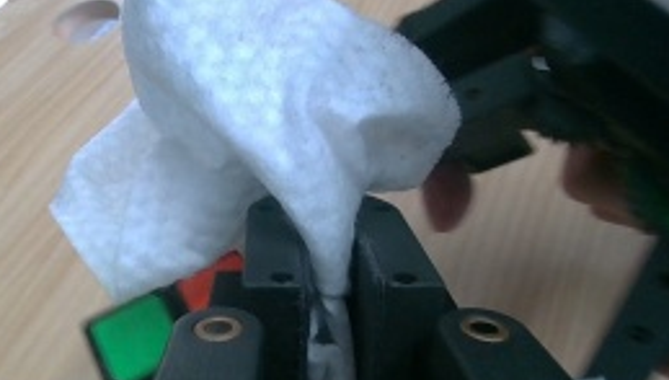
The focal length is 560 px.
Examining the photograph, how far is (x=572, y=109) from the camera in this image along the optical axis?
0.396 ft

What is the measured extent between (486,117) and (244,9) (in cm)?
6.1

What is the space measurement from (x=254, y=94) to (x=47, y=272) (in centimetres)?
21.6

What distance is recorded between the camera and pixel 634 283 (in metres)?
0.105

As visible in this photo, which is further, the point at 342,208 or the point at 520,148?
the point at 520,148

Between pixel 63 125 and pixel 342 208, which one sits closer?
pixel 342 208

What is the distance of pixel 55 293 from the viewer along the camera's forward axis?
0.246 metres

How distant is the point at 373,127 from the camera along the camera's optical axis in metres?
0.089

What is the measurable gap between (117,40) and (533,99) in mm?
311

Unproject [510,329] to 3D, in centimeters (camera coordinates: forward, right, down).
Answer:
(7.1, 2.1, 1.7)

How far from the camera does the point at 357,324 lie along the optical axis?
0.086 metres

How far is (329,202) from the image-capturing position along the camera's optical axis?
87 mm

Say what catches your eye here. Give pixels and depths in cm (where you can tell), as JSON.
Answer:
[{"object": "cube", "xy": [145, 332]}, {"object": "white wet wipe", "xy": [259, 104], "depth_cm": 8.5}]

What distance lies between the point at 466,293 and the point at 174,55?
0.181m

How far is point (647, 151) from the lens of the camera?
0.353 feet

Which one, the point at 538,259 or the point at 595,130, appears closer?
the point at 595,130

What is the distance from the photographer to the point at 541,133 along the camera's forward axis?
5.11 inches

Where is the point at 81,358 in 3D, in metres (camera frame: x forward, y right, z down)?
(0.225, -0.108, 0.072)
